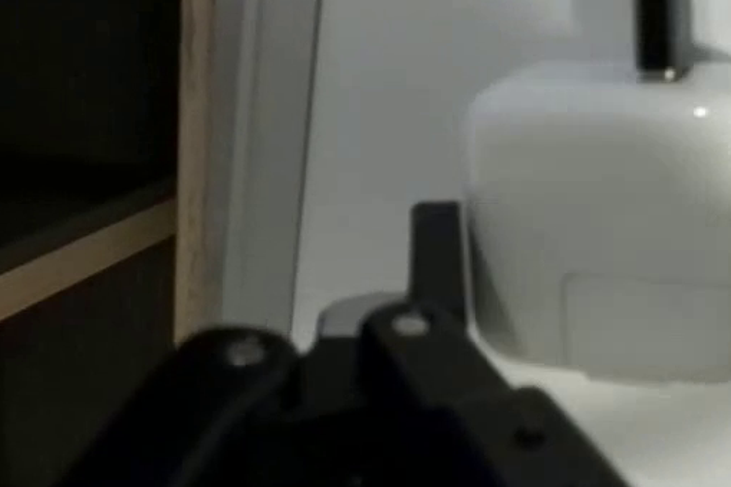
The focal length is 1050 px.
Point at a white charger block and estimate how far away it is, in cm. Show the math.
Position in the image: (621, 165)
Opposite edges: (625, 68), (625, 379)
Size in pixels = 379 − 68 = 311 px
Physical size ≈ 4.8 cm
Depth = focal length × physical size / size in pixels = 1050 × 4.8 / 311 = 16.2 cm
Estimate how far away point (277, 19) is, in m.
0.207
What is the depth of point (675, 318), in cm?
16.0
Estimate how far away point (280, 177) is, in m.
0.218
